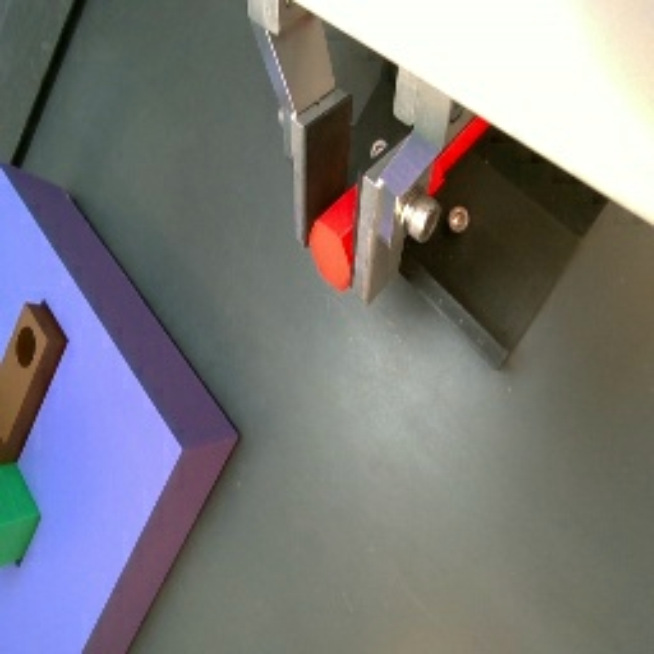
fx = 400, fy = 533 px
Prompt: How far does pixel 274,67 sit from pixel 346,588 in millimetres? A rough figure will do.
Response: 194

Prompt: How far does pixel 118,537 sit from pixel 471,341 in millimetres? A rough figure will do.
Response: 196

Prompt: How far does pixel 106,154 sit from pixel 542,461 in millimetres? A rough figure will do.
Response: 338

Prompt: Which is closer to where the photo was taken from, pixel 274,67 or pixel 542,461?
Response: pixel 274,67

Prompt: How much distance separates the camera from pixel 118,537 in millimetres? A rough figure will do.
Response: 215

